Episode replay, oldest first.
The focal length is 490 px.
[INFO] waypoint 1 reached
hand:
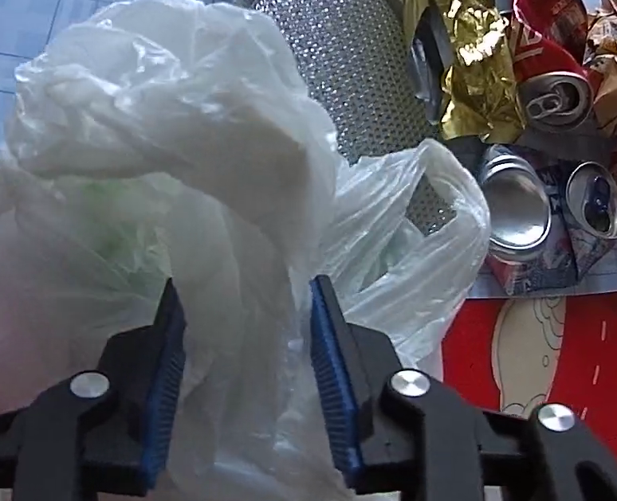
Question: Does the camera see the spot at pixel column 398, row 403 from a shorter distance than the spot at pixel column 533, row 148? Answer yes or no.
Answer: yes

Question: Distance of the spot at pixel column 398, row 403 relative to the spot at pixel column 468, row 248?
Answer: My estimate is 7.2 cm.

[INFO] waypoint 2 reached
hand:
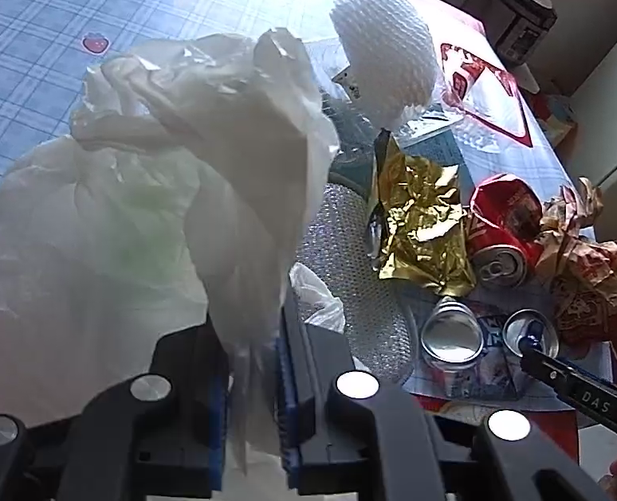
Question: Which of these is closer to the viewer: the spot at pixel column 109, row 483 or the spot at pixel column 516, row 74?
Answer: The spot at pixel column 109, row 483, it seems.

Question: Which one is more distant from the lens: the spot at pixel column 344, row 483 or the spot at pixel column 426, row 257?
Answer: That would be the spot at pixel column 426, row 257.

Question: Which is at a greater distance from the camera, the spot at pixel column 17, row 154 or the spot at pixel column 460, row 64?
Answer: Probably the spot at pixel column 460, row 64.

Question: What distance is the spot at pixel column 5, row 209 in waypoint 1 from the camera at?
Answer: Approximately 9.9 cm.

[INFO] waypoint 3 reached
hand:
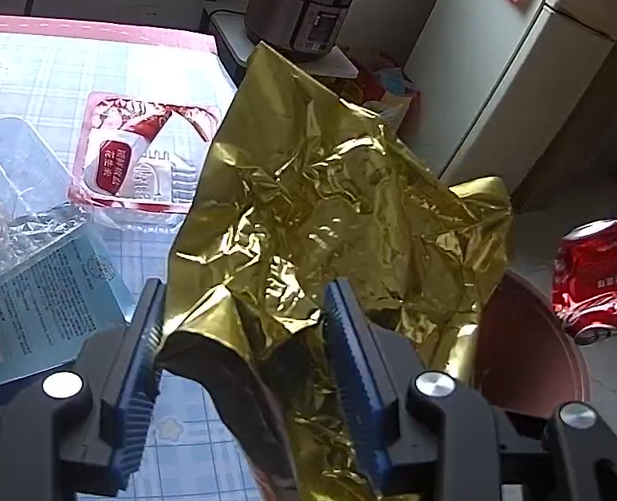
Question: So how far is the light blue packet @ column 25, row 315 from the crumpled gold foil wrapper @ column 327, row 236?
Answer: About 23.9 cm apart.

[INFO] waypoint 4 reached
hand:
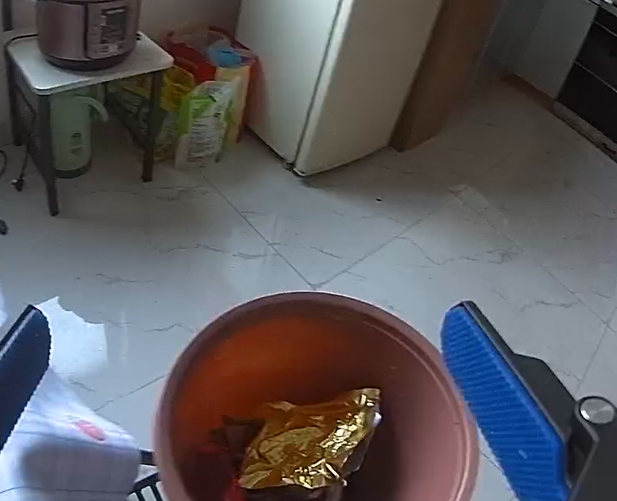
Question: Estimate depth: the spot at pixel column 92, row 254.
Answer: Roughly 122.5 cm.

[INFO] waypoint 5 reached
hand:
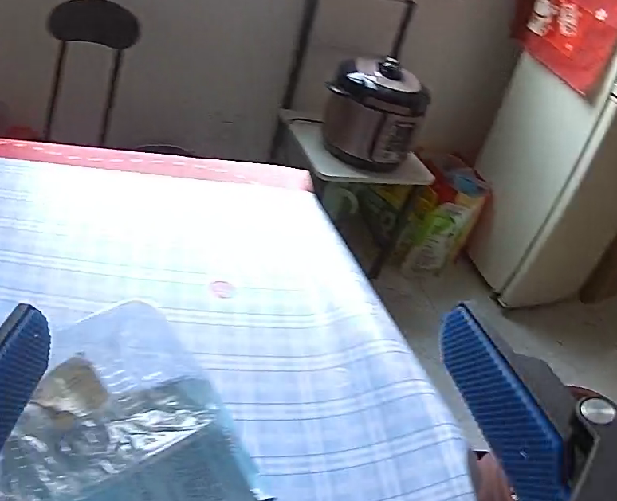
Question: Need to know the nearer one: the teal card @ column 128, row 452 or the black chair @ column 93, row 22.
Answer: The teal card, I think.

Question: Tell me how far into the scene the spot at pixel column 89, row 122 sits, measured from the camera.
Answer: Roughly 134.4 cm from the viewpoint.

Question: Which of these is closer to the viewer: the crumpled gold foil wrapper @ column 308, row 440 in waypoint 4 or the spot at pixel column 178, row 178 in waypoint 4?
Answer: Going with the crumpled gold foil wrapper @ column 308, row 440 in waypoint 4.

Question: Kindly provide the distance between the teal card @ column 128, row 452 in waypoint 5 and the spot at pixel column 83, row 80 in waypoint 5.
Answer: 124.7 cm or so.

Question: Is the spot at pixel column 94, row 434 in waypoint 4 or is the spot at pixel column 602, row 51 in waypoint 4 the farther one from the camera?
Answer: The spot at pixel column 602, row 51 in waypoint 4.

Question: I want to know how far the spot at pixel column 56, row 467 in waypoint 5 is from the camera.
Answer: Looks like 26.6 cm.

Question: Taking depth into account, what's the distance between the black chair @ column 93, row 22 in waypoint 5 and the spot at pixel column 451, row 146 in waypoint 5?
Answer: 141.5 cm or so.

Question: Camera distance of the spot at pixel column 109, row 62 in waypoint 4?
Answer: The depth is 106.0 cm.

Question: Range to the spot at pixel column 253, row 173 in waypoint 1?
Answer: The spot at pixel column 253, row 173 in waypoint 1 sits about 8.9 cm away.

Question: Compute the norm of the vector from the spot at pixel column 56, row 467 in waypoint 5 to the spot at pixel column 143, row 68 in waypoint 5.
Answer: About 127.4 cm.

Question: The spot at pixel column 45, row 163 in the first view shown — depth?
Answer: 8.7 cm, roughly.

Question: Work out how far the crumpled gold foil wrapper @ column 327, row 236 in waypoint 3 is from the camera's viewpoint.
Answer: 13.1 cm or so.

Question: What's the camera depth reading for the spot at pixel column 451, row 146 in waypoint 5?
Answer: Depth: 188.9 cm.

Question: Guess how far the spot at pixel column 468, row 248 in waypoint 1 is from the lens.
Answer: That's 14.0 cm.

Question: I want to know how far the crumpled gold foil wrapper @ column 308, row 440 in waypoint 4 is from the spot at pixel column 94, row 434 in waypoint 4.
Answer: Approximately 22.4 cm.

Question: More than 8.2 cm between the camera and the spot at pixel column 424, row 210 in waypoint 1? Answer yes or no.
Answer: yes

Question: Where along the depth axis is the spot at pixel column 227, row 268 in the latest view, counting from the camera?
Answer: The depth is 50.9 cm.

